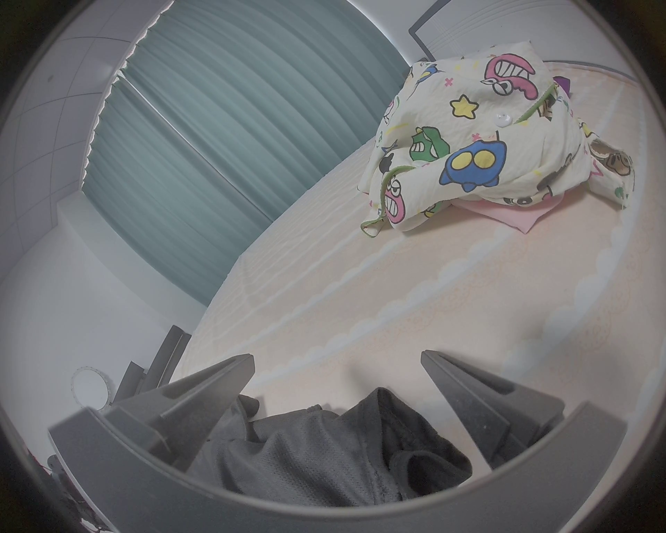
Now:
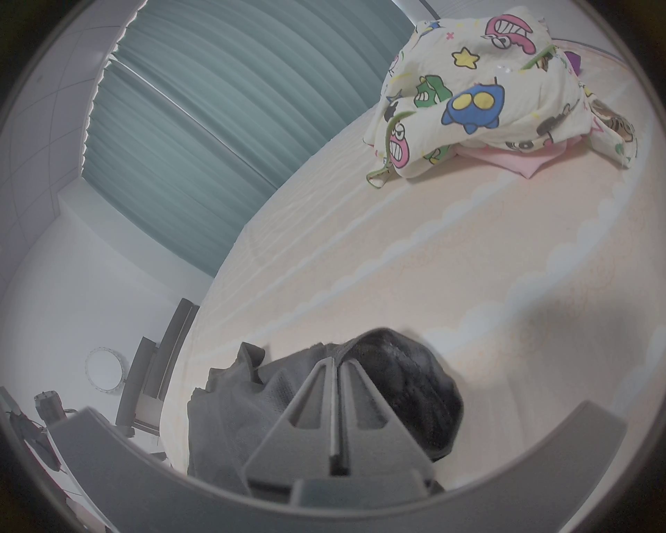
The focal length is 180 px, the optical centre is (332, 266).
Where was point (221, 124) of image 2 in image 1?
[220, 154]
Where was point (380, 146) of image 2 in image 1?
[374, 197]
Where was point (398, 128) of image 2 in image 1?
[393, 184]
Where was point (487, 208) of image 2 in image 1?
[483, 268]
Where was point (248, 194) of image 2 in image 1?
[244, 225]
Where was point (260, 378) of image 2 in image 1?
[256, 433]
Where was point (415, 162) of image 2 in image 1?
[411, 218]
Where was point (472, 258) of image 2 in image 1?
[468, 325]
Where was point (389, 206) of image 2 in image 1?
[384, 259]
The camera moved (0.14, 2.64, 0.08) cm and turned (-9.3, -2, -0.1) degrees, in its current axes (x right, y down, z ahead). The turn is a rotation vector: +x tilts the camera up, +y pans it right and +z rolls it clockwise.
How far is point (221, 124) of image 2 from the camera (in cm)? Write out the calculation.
Same point in image 1: (220, 154)
Lens distortion: too large to triangulate
Depth ~ 103.4 cm
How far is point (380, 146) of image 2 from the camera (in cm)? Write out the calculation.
Same point in image 1: (374, 197)
Lens distortion: too large to triangulate
Depth ~ 17.4 cm
